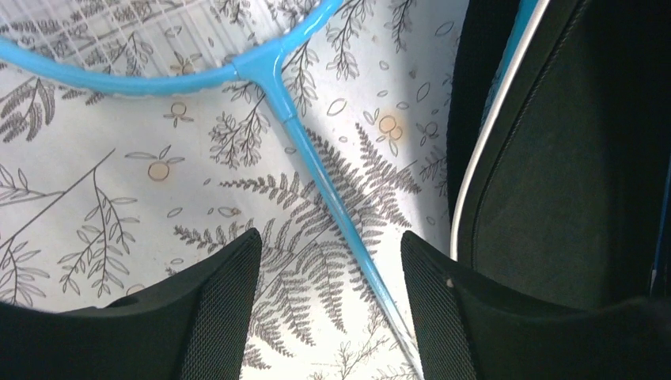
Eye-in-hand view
I want to know the distance between the gripper fingertips and the light-blue racket. Reply in plain English. -> Distance is 12.8 cm.
